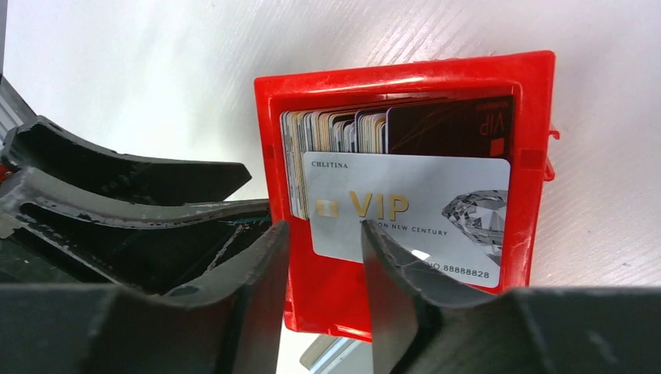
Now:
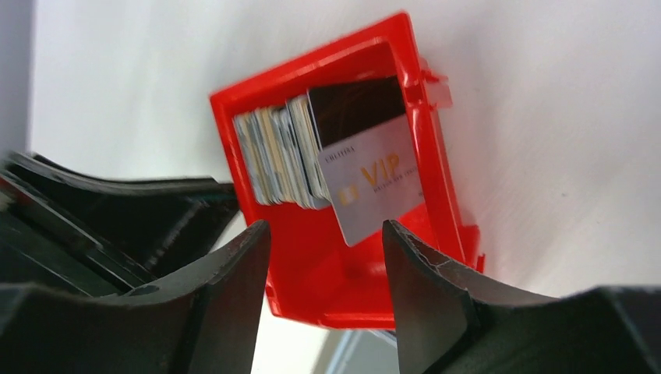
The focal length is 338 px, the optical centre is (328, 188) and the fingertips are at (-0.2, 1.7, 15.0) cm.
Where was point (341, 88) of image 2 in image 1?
[427, 113]
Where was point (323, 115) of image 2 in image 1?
[399, 144]
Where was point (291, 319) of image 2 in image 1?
[303, 330]
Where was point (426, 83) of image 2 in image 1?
[547, 147]
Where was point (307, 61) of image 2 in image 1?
[400, 76]
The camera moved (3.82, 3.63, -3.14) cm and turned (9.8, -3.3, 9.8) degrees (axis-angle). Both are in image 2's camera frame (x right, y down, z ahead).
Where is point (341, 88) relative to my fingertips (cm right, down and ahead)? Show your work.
Match in image 1: (427, 113)
Lens distortion: small
Without the rotation = (427, 113) rotated by (-9.8, 3.3, -9.8) degrees = (436, 154)
Parallax in x = 436 − 341 = 95 px
Pixels from centre = 436 − 328 = 108 px
Depth = (focal length × move right − pixels from centre × move ahead) ÷ parallax = (338 × 3.82 − 108 × (-3.14)) ÷ 95 = (1291.16 − (-339.12)) ÷ 95 = 1630.28 ÷ 95 = 17.2 cm
Right of the camera = (x − centre x) × depth ÷ focal length = (341 − 328) × 17.2 ÷ 338 = 0.7 cm
Down from the camera = (y − centre y) × depth ÷ focal length = (88 − 188) × 17.2 ÷ 338 = -5.1 cm
Offset = (right, down, depth) − fingertips = (0.7, -5.1, 17.2) − (-0.2, 1.7, 15.0) = (0.9, -6.8, 2.2) cm
Between the fingers? no
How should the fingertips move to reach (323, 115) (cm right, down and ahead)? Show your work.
Match in image 1: (399, 144)
Lens distortion: small
Without the rotation = (399, 144) rotated by (-9.8, 3.3, -9.8) degrees = (415, 188)
Parallax in x = 415 − 323 = 92 px
Pixels from centre = 415 − 328 = 87 px
Depth = (focal length × move right − pixels from centre × move ahead) ÷ parallax = (338 × 3.82 − 87 × (-3.14)) ÷ 92 = (1291.16 − (-273.18)) ÷ 92 = 1564.34 ÷ 92 = 17.0 cm
Right of the camera = (x − centre x) × depth ÷ focal length = (323 − 328) × 17.0 ÷ 338 = -0.3 cm
Down from the camera = (y − centre y) × depth ÷ focal length = (115 − 188) × 17.0 ÷ 338 = -3.7 cm
Offset = (right, down, depth) − fingertips = (-0.3, -3.7, 17.0) − (-0.2, 1.7, 15.0) = (-0.1, -5.4, 2.0) cm
Between the fingers? no
